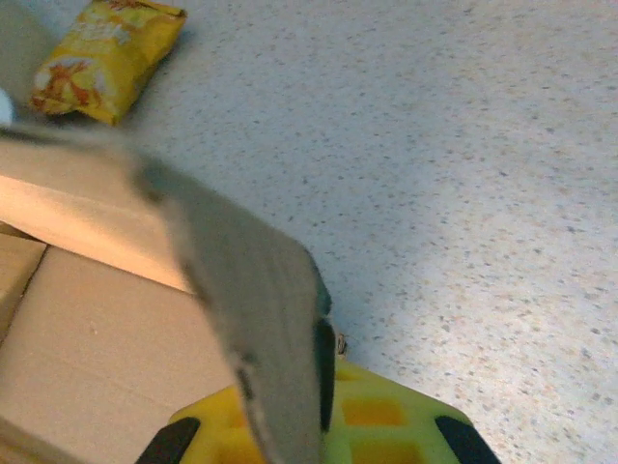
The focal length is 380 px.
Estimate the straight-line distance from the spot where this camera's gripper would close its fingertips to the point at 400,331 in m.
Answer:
0.18

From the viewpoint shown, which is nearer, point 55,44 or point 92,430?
point 92,430

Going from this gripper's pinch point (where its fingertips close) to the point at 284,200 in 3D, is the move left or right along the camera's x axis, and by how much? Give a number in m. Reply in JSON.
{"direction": "left", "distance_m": 0.022}

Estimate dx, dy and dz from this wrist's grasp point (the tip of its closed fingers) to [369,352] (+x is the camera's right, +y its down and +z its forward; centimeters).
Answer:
(3.9, 4.6, 16.9)

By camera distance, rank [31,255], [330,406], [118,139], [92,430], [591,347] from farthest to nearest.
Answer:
1. [118,139]
2. [31,255]
3. [92,430]
4. [591,347]
5. [330,406]

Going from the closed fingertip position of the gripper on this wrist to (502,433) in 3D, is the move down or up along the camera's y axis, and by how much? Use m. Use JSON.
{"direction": "down", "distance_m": 0.090}

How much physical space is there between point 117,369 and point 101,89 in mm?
229

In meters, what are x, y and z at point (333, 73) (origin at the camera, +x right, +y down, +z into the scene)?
(0.019, -0.136, 0.316)

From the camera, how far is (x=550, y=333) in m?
0.24

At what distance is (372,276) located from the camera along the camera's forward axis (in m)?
0.27

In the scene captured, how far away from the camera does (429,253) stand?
268 mm

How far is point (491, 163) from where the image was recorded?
0.895 ft

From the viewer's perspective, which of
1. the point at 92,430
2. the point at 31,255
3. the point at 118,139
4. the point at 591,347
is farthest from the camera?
the point at 118,139

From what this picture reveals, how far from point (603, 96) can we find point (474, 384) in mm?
223

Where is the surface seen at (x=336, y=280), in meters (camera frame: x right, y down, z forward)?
(0.019, 0.033, 0.278)

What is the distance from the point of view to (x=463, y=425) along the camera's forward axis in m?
0.06

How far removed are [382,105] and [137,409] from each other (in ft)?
0.98

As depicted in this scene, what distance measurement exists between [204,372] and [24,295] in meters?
0.18

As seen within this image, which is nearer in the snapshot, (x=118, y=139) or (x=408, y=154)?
(x=408, y=154)

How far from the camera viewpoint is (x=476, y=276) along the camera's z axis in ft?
0.85

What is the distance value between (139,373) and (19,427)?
0.11 meters

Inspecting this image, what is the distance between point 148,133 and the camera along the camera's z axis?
0.34 metres

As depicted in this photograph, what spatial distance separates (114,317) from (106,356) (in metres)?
0.03

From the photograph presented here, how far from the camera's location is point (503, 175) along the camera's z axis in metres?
0.27

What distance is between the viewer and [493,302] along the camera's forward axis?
25.3 centimetres

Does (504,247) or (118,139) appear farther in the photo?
(118,139)

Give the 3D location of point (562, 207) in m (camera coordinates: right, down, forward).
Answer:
(0.173, -0.020, 0.257)
